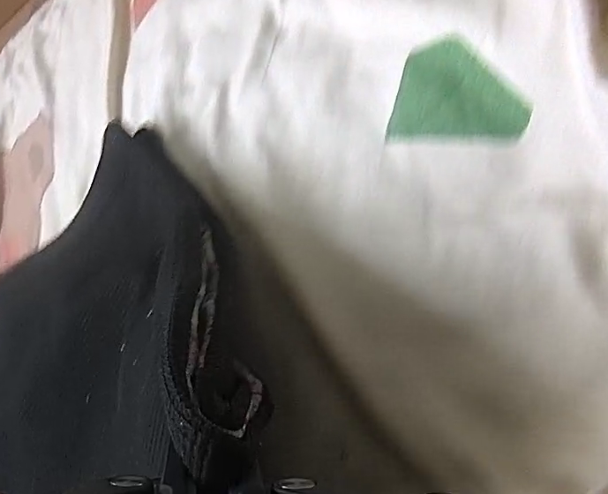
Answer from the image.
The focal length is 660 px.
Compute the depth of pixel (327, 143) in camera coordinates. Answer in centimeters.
The camera is 24.7 centimeters from pixel (327, 143).

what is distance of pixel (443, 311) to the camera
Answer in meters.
About 0.197 meters from the camera.

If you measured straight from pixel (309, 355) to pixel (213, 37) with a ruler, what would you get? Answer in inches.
Best guess: 6.8 inches.

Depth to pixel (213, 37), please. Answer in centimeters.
Estimated at 31.3 centimeters.

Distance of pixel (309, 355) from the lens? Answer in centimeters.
22.5 centimeters or so.

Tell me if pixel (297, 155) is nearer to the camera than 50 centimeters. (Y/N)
Y

